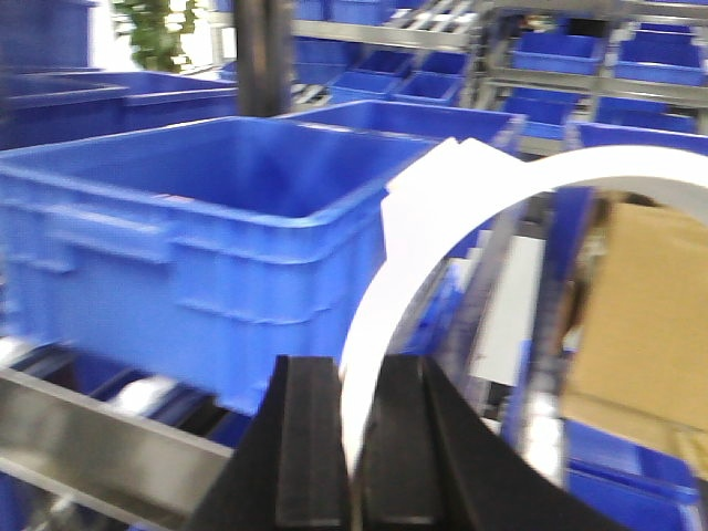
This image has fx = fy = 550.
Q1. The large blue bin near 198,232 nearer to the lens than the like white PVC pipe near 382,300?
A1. no

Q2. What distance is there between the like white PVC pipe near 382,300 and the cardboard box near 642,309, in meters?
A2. 0.359 meters

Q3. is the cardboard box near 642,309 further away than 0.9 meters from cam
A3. no

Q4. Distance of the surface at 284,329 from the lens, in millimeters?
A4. 405 millimeters

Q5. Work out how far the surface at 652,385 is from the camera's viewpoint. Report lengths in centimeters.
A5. 42.4 centimeters

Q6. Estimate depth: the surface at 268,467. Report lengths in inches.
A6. 3.1 inches

